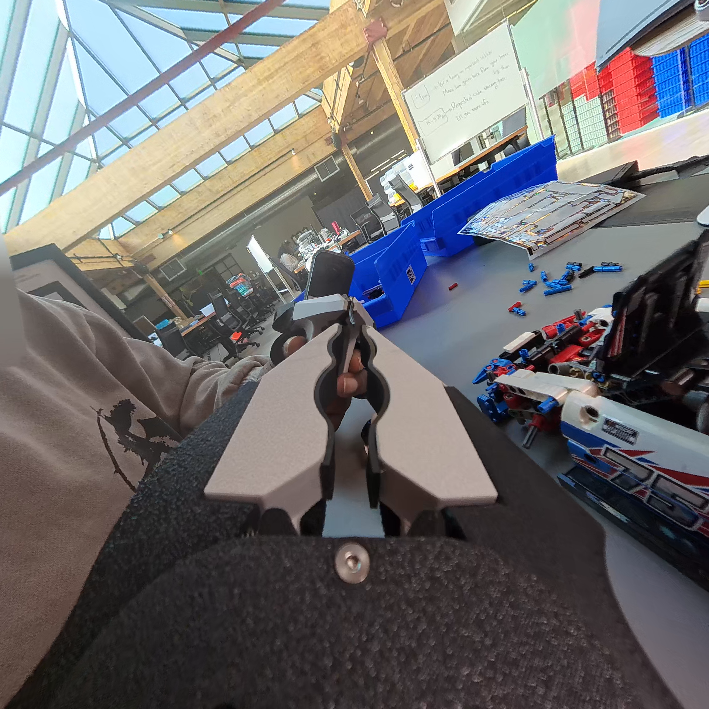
How far is the spot at pixel 691,631 from where the picture was taken? (Unit: cm)
9.9 centimeters.

What's the 3D distance the spot at pixel 615,98 to the spot at pixel 226,90? (Unit: cm)
512.7 centimeters.

how far between the spot at pixel 683,213 and the spot at pixel 691,631
(Unit: cm)
38.9 centimeters.

distance camera the spot at pixel 613,67
(Unit: cm)
356.7 centimeters.

Does the spot at pixel 531,503 or the spot at pixel 226,90 sit farther from the camera?
The spot at pixel 226,90.

I'm checking: the spot at pixel 358,533 further than 40 centimeters from the camera? Write 1 for yes and 0 for no.
0

